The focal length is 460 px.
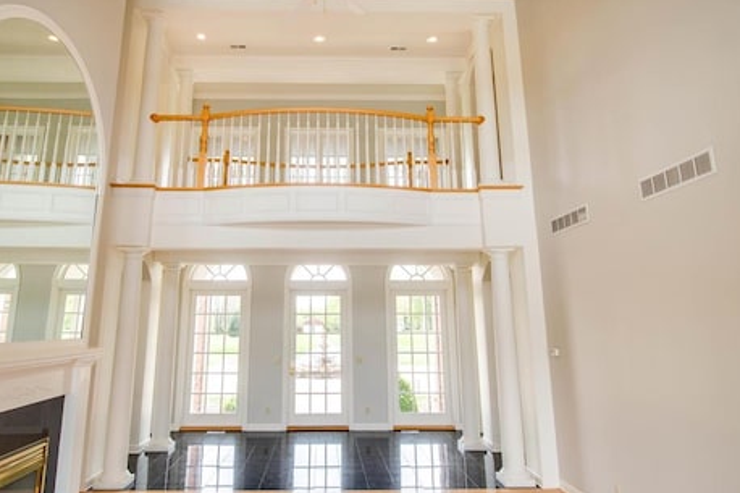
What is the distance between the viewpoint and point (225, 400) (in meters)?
6.99

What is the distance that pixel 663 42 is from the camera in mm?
3137

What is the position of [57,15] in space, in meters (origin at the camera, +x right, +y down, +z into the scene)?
(-2.18, -1.61, 2.89)

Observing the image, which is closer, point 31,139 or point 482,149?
point 31,139

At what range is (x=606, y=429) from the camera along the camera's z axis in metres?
3.87

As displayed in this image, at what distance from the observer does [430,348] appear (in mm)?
7575

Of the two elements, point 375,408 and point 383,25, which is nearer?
point 383,25

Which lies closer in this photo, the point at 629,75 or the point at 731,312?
the point at 731,312

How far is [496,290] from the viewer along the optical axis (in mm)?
4943

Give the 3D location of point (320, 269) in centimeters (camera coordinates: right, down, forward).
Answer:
(-84, 36, 749)

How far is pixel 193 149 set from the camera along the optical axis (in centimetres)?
627

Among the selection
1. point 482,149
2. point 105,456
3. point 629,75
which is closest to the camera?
point 629,75

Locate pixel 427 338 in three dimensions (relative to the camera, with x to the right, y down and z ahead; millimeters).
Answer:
(877, 1459, 7581)

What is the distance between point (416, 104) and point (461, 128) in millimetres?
1962

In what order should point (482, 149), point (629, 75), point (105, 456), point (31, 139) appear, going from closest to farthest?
point (31, 139) < point (629, 75) < point (105, 456) < point (482, 149)

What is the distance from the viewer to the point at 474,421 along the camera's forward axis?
6.04 meters

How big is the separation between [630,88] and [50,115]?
407 centimetres

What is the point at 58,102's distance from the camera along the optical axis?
2.92 m

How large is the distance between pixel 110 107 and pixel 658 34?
4.14 meters

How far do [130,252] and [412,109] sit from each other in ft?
17.7

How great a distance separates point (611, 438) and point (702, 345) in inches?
50.2

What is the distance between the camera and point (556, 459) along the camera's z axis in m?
4.67

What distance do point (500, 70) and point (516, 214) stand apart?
194 cm
